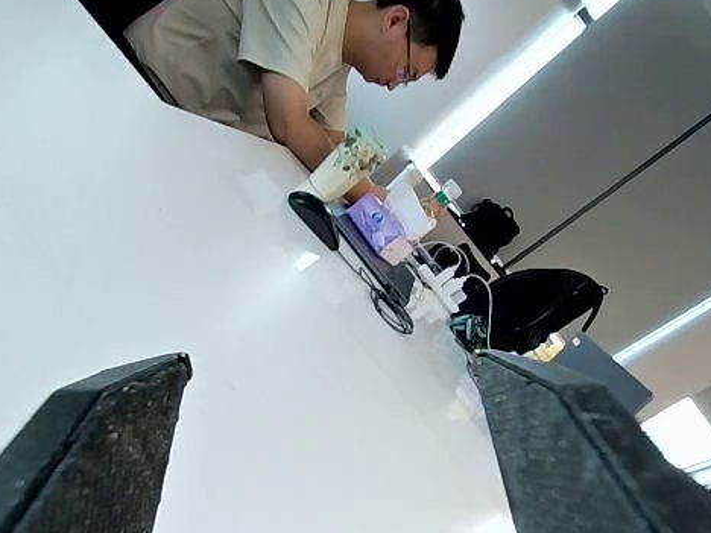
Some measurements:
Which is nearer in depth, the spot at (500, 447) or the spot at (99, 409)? the spot at (99, 409)
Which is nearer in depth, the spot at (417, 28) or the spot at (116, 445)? the spot at (116, 445)
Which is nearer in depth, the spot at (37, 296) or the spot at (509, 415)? the spot at (509, 415)
